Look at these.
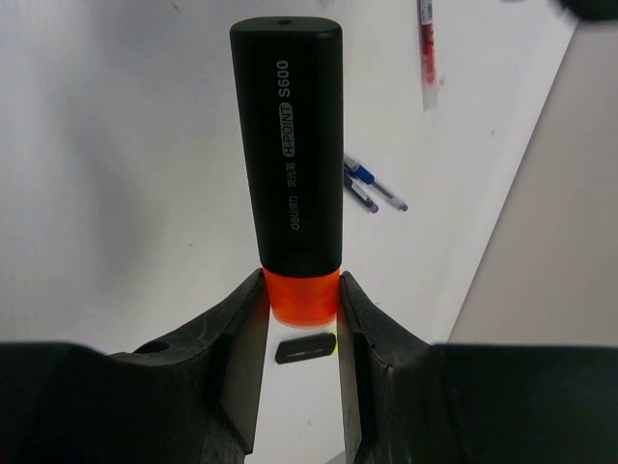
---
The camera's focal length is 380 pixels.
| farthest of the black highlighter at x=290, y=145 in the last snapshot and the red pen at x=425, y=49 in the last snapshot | red pen |
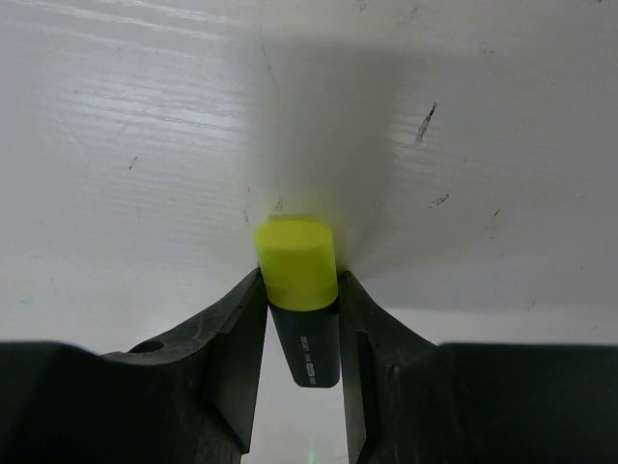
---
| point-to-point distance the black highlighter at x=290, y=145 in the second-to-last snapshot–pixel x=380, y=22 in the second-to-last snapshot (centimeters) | 26 |
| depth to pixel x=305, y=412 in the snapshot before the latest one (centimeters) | 47 |
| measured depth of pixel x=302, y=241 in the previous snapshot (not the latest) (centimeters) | 11 |
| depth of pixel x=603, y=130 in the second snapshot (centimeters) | 10 |
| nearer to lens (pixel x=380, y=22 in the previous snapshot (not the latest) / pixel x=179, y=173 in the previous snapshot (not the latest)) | pixel x=179, y=173 in the previous snapshot (not the latest) |
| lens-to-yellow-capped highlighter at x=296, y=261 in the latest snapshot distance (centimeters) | 12 |
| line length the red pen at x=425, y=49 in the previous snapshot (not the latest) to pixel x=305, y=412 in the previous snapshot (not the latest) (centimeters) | 43 |
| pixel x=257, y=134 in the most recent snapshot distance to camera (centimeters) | 10 |
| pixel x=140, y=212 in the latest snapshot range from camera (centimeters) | 13 |
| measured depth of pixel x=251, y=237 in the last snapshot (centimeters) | 13 |
